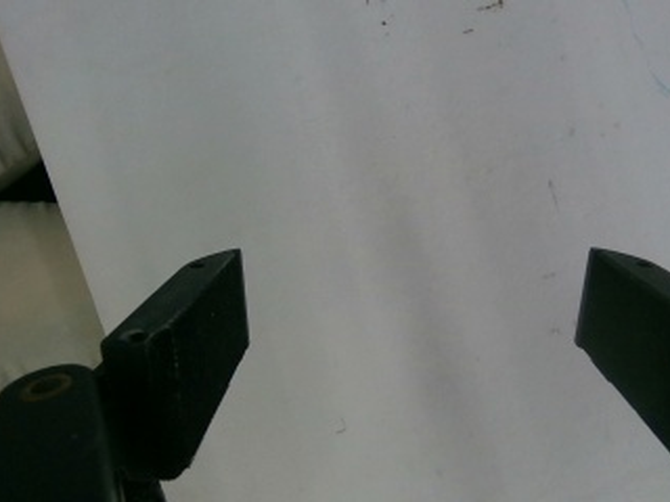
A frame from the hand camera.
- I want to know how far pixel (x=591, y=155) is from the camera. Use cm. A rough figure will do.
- Roughly 21 centimeters.
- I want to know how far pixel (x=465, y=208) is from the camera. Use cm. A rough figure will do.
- Roughly 22 centimeters.
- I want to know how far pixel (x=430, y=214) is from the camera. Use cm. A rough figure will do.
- Roughly 22 centimeters.
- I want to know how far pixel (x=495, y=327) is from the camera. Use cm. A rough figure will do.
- Roughly 22 centimeters.
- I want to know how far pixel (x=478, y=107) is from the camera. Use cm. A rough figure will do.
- Roughly 21 centimeters.
